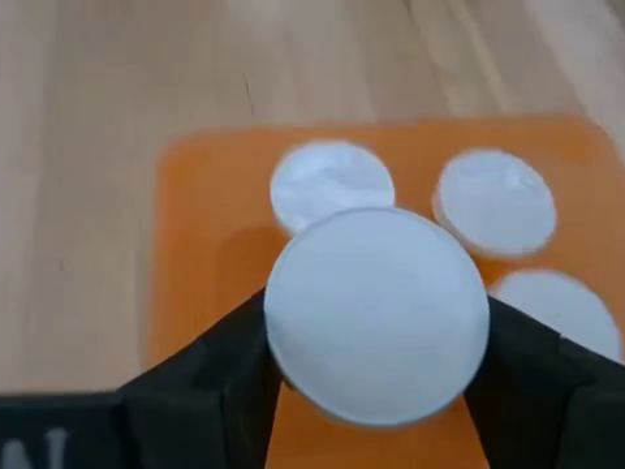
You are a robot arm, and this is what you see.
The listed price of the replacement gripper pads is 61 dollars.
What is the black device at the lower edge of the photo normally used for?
It is normally used for grasping and holding objects.

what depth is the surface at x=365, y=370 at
roughly 8.5 centimetres

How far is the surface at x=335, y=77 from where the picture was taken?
roughly 27.2 centimetres

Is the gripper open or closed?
Closed around an object

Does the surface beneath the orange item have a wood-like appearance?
Yes, the surface has a wood-like appearance.

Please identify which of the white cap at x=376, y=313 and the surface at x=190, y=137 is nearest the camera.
the white cap at x=376, y=313

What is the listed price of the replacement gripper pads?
61 dollars

